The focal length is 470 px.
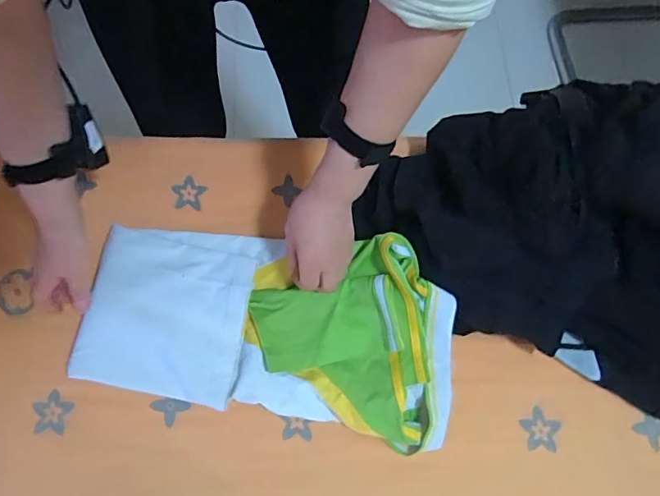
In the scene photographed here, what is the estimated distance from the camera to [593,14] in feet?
4.042

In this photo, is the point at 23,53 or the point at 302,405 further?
the point at 302,405

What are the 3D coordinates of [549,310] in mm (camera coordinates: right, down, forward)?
(257, 74, 585)

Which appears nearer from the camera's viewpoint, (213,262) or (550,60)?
(213,262)

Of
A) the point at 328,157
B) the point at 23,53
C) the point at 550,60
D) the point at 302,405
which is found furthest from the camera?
the point at 550,60

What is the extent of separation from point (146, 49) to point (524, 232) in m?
0.517

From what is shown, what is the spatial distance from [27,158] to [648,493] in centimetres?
76.8

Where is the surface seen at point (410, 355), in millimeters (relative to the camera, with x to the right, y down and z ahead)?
(97, 132, 596)

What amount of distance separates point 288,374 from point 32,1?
45.2cm

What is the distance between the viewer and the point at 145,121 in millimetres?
675

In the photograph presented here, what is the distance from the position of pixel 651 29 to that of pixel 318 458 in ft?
3.738

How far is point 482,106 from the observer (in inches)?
54.42

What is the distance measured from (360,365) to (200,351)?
0.197 m

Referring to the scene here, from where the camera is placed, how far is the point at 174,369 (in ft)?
1.817

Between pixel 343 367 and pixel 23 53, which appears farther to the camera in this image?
pixel 343 367

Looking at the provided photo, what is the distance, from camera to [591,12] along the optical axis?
48.63 inches

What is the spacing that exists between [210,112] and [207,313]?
308 millimetres

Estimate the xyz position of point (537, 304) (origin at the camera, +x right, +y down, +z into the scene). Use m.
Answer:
(0.242, 0.066, 0.582)

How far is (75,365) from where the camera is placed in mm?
532

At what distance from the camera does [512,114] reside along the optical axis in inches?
24.60

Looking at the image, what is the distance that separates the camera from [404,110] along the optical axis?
0.430 metres

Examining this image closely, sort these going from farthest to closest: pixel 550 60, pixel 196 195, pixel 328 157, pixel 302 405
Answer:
pixel 550 60
pixel 196 195
pixel 302 405
pixel 328 157

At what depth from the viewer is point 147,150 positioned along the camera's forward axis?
65.8 centimetres
